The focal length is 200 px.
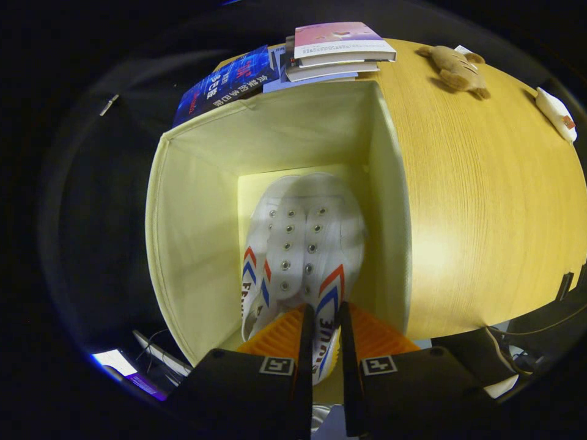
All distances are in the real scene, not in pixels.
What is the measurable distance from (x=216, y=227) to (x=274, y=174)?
4.52 inches

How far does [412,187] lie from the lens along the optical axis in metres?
0.244

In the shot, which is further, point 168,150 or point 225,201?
point 225,201

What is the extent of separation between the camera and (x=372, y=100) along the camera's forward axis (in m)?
0.113

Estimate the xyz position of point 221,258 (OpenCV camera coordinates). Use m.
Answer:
(-0.095, 0.055, 0.244)

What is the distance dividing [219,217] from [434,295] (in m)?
0.330

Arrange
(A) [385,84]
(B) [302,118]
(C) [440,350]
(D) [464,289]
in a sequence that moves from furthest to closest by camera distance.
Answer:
(A) [385,84] > (D) [464,289] > (B) [302,118] > (C) [440,350]

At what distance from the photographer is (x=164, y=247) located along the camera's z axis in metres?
0.162

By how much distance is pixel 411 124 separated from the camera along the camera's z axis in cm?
24.5

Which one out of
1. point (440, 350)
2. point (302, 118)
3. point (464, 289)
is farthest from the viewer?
point (464, 289)

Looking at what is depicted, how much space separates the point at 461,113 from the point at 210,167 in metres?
0.423

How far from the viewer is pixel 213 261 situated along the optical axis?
8.99 inches

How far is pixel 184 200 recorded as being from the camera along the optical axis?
19.1 centimetres

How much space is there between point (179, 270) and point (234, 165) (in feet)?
0.531

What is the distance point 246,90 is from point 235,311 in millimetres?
429

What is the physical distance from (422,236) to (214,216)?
10.98 inches

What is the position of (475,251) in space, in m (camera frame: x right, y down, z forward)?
(0.267, 0.052, 0.204)

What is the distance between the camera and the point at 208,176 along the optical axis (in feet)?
0.748

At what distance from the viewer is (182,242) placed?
186 mm

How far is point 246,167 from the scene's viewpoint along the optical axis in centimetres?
26.0

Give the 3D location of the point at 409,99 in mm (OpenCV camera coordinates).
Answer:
(186, -248, 245)

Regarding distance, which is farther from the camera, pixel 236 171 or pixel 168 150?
pixel 236 171

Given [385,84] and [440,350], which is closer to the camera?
[440,350]
